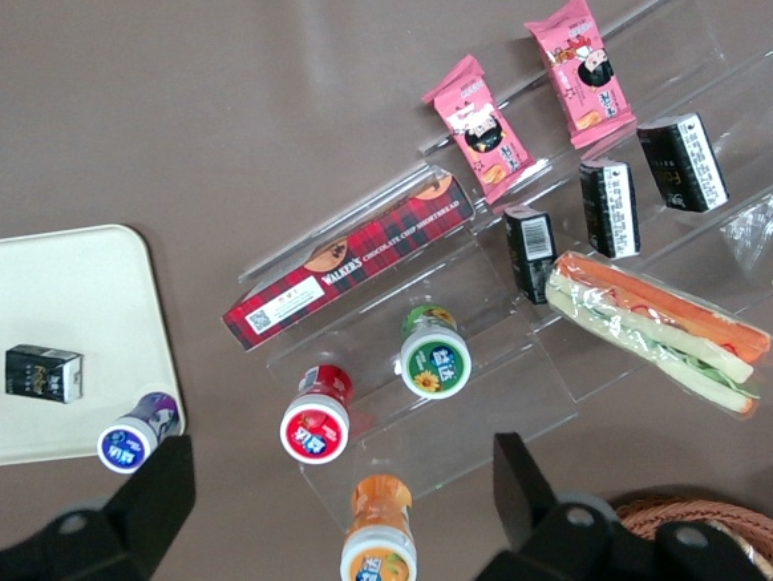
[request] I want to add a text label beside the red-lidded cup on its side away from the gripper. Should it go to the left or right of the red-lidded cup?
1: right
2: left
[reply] 2
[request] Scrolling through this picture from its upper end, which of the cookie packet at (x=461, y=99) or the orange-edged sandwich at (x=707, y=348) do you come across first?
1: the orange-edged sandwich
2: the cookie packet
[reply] 2
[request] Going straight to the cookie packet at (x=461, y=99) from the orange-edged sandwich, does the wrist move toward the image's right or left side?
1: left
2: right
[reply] 1
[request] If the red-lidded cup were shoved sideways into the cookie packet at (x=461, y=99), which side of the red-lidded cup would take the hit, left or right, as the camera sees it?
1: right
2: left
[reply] 1
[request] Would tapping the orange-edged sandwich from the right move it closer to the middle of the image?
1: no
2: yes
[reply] 2
